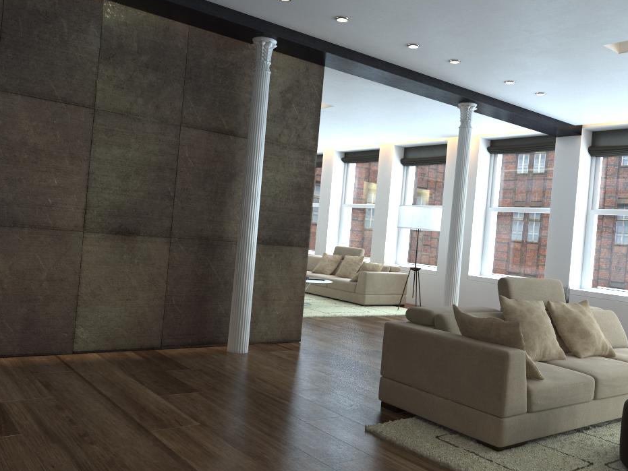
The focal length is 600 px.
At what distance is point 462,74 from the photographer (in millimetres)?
6419

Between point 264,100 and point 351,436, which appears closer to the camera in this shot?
point 351,436

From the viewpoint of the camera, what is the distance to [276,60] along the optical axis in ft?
19.3

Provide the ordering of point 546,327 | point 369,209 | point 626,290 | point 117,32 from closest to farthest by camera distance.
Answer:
point 546,327 < point 117,32 < point 626,290 < point 369,209

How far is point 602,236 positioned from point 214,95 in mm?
6057

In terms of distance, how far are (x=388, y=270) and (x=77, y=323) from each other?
6399 mm

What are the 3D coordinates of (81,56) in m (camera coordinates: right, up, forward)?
(-1.86, 1.44, 4.80)

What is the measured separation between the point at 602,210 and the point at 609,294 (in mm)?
1272

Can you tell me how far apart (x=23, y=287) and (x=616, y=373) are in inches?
173

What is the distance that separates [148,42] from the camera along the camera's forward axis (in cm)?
511

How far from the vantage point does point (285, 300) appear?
613 cm

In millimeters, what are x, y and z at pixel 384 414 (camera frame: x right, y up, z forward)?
(467, -1181, 3941)

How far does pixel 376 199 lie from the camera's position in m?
11.9

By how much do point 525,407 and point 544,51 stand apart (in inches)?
136

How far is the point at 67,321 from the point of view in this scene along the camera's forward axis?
485 cm

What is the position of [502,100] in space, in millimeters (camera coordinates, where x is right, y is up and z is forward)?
(2329, 1678, 7366)

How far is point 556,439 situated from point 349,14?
11.7 feet

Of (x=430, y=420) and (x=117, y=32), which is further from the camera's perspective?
(x=117, y=32)

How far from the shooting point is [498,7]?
179 inches

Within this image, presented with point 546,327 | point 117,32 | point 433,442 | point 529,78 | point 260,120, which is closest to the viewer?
point 433,442

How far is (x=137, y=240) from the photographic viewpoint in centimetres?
516

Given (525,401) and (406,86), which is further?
(406,86)

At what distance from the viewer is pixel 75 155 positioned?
15.8 feet
